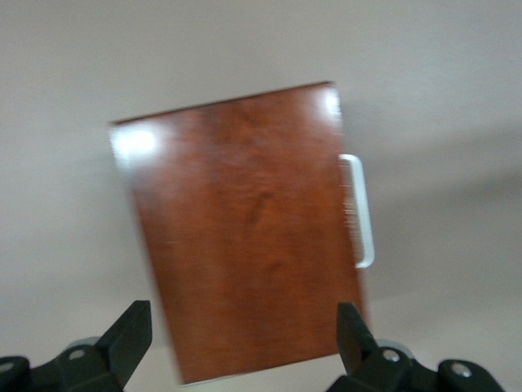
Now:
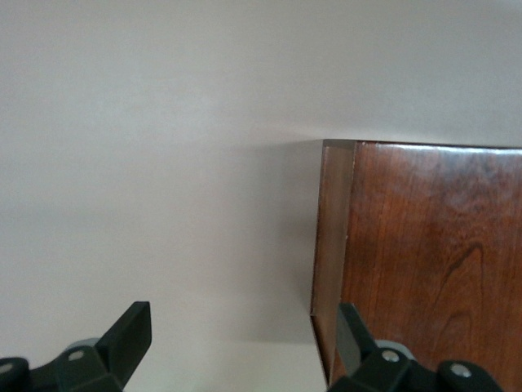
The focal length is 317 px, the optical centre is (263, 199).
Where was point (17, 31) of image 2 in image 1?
out of view
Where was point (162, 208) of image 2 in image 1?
[25, 237]
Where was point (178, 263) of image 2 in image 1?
[56, 287]
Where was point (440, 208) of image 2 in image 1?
[217, 167]
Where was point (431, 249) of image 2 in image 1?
[222, 209]
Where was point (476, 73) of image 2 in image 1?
[288, 36]
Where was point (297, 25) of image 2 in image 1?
[102, 30]
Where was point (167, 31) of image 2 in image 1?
out of view
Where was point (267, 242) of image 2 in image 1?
[138, 245]
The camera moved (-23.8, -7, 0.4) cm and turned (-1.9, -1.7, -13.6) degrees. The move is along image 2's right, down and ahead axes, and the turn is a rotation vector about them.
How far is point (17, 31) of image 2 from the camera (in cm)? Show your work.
Match in image 1: out of view, so can't triangulate
Depth ≈ 53.2 cm
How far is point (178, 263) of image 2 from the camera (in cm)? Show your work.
Match in image 1: (56, 287)
Lens distortion: small
With the camera's turn undone = (56, 287) rotated by (1.9, 1.7, 13.6) degrees = (57, 226)
Parallax in x = 57 - 178 = -121 px
Pixels from centre = 57 - 263 = -206 px
Depth = (focal length · move right - pixels from centre · move ahead) / parallax = (317 · (-23.8) - (-206) · 0.4) / (-121) = (-7544.6 - (-82.4)) / (-121) = -7462.2 / (-121) = 61.7 cm
